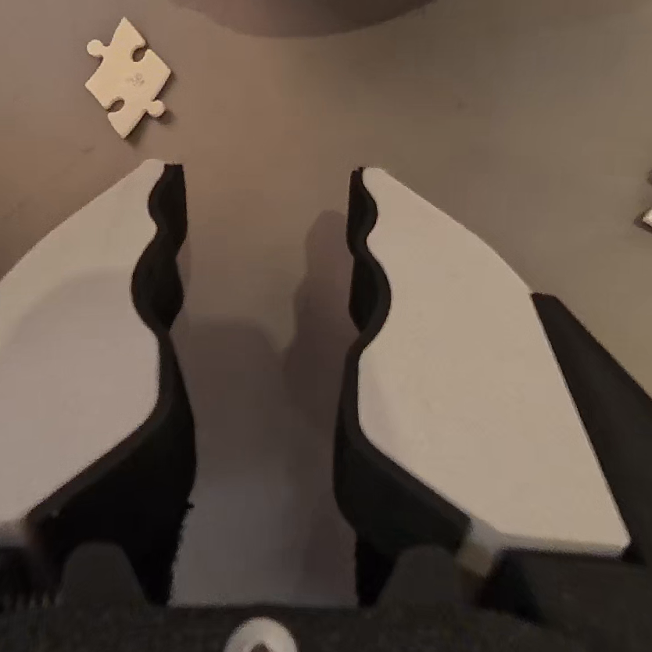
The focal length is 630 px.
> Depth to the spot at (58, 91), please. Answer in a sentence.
The distance from the camera to the spot at (58, 91) comes out to 198 millimeters.
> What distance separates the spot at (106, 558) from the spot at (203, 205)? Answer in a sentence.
The spot at (106, 558) and the spot at (203, 205) are 137 millimeters apart.
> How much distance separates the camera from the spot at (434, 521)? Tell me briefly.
The spot at (434, 521) is at a depth of 71 millimeters.
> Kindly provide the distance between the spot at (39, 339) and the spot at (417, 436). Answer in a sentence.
The vector from the spot at (39, 339) to the spot at (417, 436) has a length of 49 millimeters.
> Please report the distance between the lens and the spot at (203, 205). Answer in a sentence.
Relative to the camera, the spot at (203, 205) sits at a depth of 184 millimeters.
